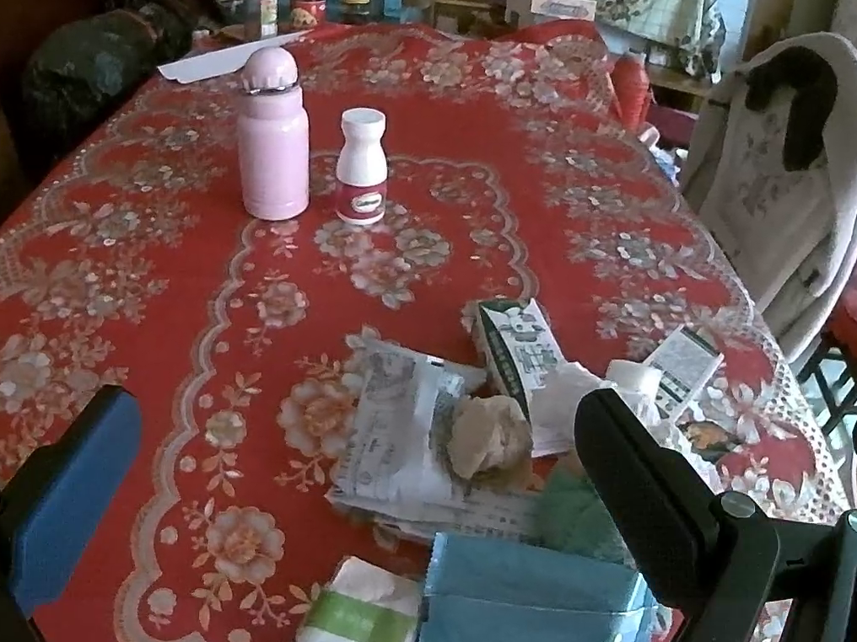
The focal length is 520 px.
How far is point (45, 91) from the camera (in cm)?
80.2
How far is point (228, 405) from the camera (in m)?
0.34
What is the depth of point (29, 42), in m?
0.96
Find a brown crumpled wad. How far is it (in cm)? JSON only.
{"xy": [484, 431], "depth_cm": 26.9}
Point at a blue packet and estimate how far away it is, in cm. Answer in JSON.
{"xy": [526, 629], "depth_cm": 18.9}
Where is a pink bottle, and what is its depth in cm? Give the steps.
Location: (273, 141)
Opposite edges: (237, 132), (309, 132)
Size in pixels = 309 - 237 = 72 px
True size ≈ 6.7 cm
Depth = focal length × true size / size in pixels = 520 × 6.7 / 72 = 48.4 cm
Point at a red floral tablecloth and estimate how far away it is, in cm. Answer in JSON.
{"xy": [164, 242], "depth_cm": 48.1}
